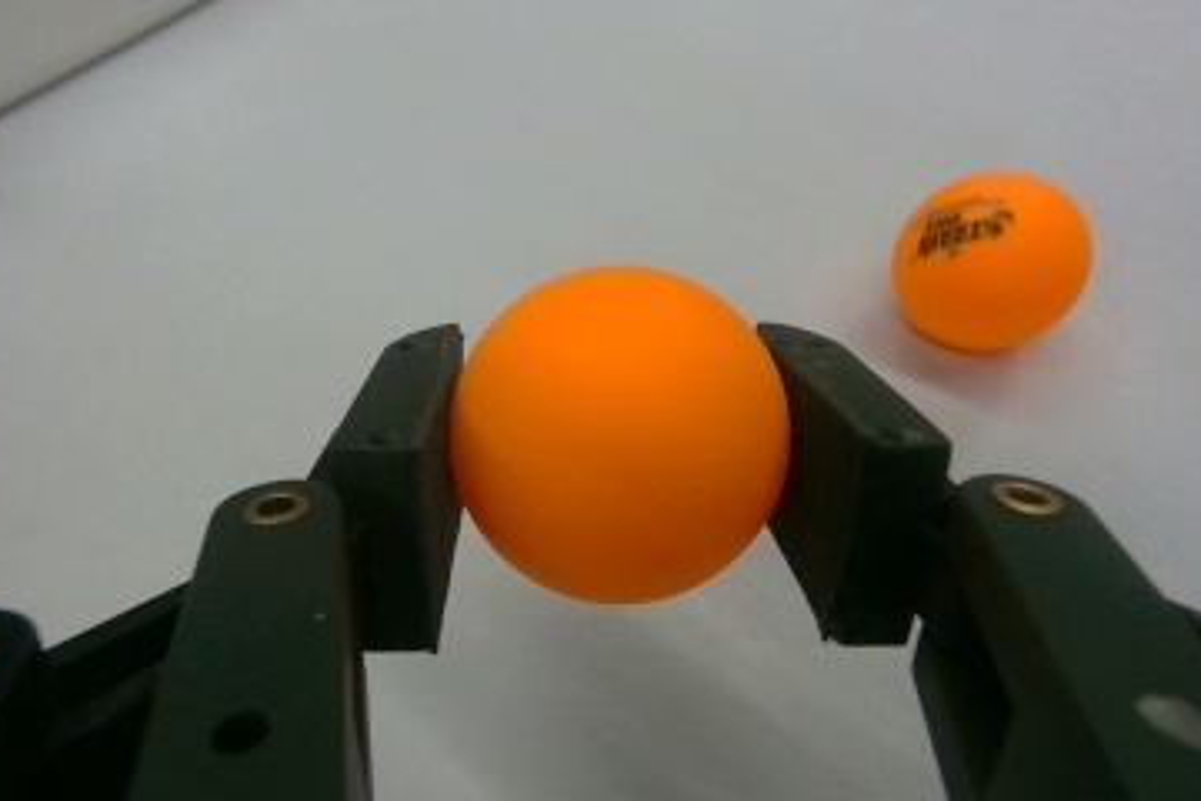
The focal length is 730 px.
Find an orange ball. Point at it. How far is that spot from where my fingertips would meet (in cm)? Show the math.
Where the fingertips would meet: at (613, 442), depth ≈ 11.2 cm
Orange ball: at (618, 425), depth ≈ 7.5 cm
Forward = object depth - fingertip depth = 7.5 - 11.2 = -3.7 cm
Right of the fingertips ≈ -0.2 cm
Down from the fingertips ≈ -0.4 cm
Total distance = √(forward² + right² + down²) = √((-3.7)² + (-0.2)² + (-0.4)²) = 3.7 cm
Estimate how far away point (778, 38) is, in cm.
27.5
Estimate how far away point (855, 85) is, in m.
0.248
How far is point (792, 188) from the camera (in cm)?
21.7
